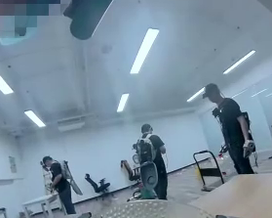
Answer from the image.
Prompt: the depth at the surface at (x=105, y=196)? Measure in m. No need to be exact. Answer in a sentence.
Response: In camera coordinates, the surface at (x=105, y=196) has a depth of 4.9 m.

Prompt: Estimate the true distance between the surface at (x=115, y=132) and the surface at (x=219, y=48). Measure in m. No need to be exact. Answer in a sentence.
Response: Taking depth into account, the surface at (x=115, y=132) and the surface at (x=219, y=48) are 4.9 m apart.

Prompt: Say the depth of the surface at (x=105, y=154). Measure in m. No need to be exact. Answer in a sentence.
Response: As far as I can tell, the surface at (x=105, y=154) is 5.6 m from the camera.

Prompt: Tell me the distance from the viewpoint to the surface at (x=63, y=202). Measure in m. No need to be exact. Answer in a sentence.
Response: The camera sees the surface at (x=63, y=202) at a depth of 2.7 m.

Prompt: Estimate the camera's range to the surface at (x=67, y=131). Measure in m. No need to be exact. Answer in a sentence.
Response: In camera coordinates, the surface at (x=67, y=131) has a depth of 5.6 m.

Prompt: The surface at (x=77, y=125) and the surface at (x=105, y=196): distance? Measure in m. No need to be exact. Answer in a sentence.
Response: The distance of the surface at (x=77, y=125) from the surface at (x=105, y=196) is about 2.9 m.

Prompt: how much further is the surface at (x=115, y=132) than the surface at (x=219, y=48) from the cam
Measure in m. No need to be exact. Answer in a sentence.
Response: The depth gap between the surface at (x=219, y=48) and the farther surface at (x=115, y=132) is 1.8 m.

